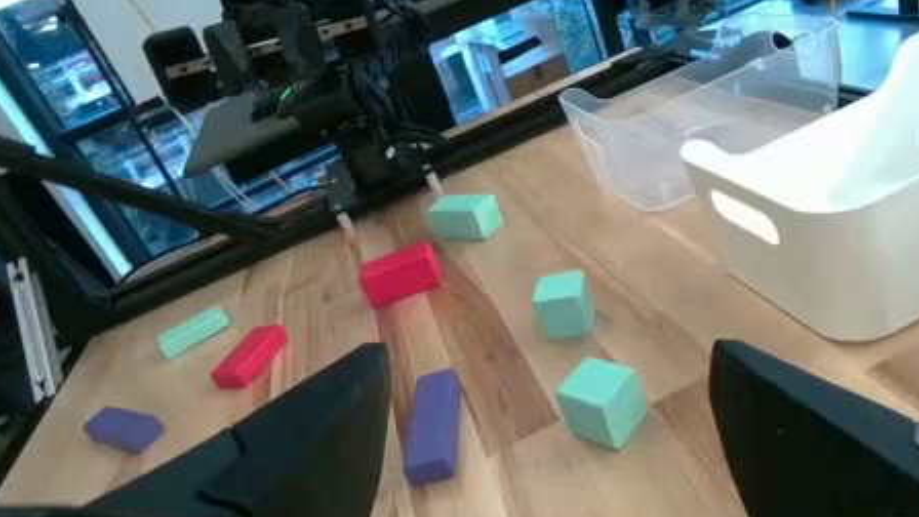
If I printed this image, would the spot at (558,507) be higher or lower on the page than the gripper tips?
The spot at (558,507) is lower in the image.
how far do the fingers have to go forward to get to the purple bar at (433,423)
It's 21.6 cm.
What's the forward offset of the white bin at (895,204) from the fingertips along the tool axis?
Approximately 17.7 cm.
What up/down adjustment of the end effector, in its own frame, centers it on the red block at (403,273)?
For the arm to point straight at the red block at (403,273), its up/down shift in the tool frame is 14.5 cm down.
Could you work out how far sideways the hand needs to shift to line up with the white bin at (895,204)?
Roughly 16.0 cm to the right for the white bin at (895,204).
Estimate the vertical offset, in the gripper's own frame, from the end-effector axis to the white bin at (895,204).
The up/down offset of the white bin at (895,204) from the tool axis, in the gripper frame, is 2.3 cm down.
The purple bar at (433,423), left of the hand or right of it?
From what I can see, left.
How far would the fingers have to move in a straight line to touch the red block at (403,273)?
About 43.1 cm from the red block at (403,273).
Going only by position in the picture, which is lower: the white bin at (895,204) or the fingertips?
The fingertips are lower in the picture.
